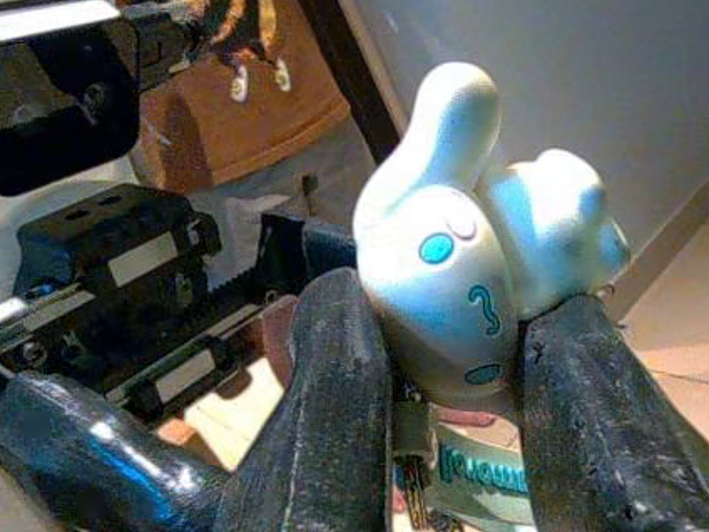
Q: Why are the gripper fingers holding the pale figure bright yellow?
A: They aren't yellow; the gripper fingers holding the figure are black.
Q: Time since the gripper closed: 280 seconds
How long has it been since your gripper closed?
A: It has been 280 seconds since the gripper closed.
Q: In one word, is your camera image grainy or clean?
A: Grainy
Q: Say the depth of point 149,373.
A: 17.1 centimetres
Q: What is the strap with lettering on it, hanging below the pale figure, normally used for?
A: It is normally used for attaching or carrying a small charm or keys.
Q: Give me the range from the camera to the spot @ 223,44.
A: 94.6 centimetres
Q: From where the camera sits, does point 462,472 lie nearer than point 445,285? (Y/N)
A: N
